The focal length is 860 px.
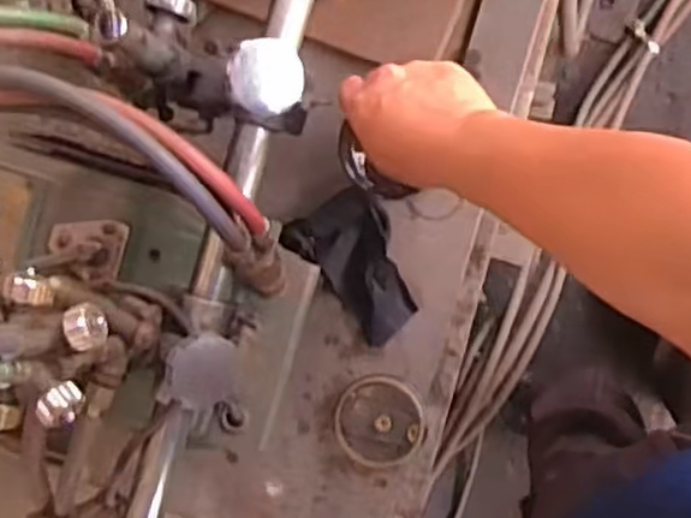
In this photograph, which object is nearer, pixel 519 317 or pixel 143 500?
pixel 143 500

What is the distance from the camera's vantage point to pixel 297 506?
79.8 centimetres

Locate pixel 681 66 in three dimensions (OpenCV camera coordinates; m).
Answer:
(0.540, -0.309, 1.379)

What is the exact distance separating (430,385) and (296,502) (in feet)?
0.551

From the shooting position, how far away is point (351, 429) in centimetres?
77.5

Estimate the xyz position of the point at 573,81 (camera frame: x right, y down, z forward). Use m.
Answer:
(0.370, -0.288, 1.394)

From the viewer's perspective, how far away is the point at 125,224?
0.704 metres

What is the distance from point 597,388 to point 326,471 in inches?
24.39

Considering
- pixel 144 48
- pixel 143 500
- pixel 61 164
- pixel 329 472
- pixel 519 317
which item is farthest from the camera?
pixel 519 317

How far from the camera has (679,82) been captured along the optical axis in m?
1.383

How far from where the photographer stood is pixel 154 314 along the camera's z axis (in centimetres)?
58.0

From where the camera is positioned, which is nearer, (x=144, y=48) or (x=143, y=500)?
(x=144, y=48)

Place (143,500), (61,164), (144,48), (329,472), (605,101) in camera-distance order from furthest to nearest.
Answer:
(605,101) → (329,472) → (61,164) → (143,500) → (144,48)

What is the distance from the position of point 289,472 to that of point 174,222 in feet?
0.860

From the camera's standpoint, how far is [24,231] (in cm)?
71.4

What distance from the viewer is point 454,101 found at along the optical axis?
1.867 feet

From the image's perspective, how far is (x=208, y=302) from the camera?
618 mm

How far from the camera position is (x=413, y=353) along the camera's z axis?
77.3 centimetres

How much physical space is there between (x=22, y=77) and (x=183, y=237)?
22.0 centimetres

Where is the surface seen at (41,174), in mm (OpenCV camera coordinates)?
(-248, -69, 706)

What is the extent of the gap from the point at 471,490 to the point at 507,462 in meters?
0.077

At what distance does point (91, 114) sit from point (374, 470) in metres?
0.421

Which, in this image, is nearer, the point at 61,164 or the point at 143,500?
the point at 143,500
